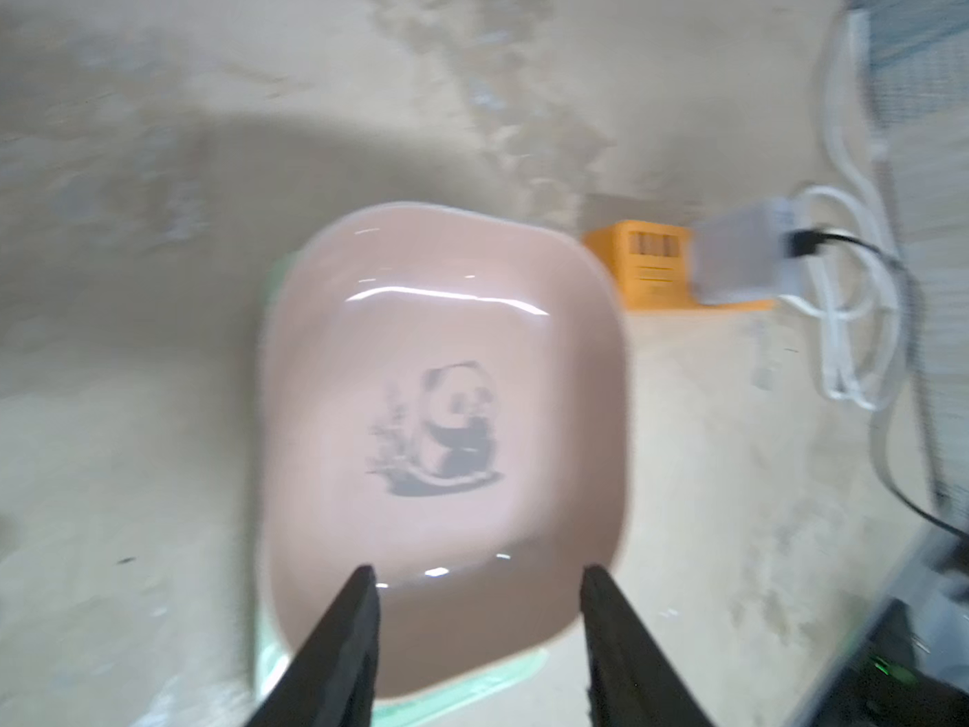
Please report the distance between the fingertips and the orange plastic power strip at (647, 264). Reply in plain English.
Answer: Distance is 211 mm.
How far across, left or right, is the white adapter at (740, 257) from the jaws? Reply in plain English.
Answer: About 147 mm right, I think.
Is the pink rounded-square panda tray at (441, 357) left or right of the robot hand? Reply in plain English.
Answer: Left, no doubt.
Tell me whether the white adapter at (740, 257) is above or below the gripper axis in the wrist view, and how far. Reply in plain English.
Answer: 2 mm up in the wrist view.
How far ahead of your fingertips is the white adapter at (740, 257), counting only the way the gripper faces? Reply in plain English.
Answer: Roughly 193 mm.
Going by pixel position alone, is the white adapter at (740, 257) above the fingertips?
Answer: Yes.
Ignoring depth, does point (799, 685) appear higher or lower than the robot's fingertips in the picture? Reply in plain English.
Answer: In the picture, point (799, 685) appears lower than the robot's fingertips.
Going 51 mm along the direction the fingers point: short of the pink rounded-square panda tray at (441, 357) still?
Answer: yes
